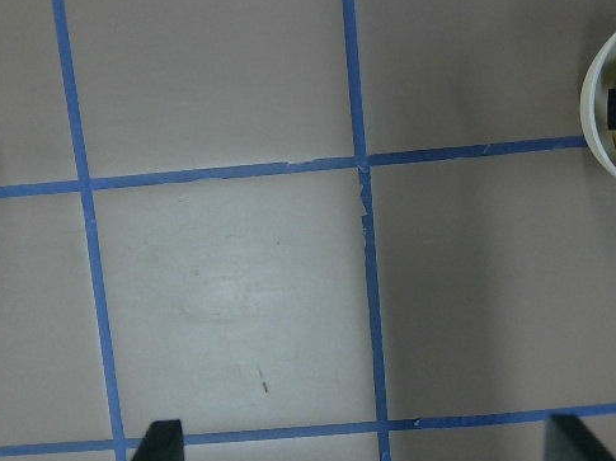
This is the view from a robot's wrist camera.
the point at (231, 117) depth ... 19.4 in
point-to-point distance the point at (536, 323)–the point at (339, 412) ... 7.5 in
Euclidean the point at (231, 117)–the point at (300, 419) ... 10.8 in
the point at (300, 419) camera range ... 21.0 in
camera depth of the point at (536, 323) ... 20.1 in
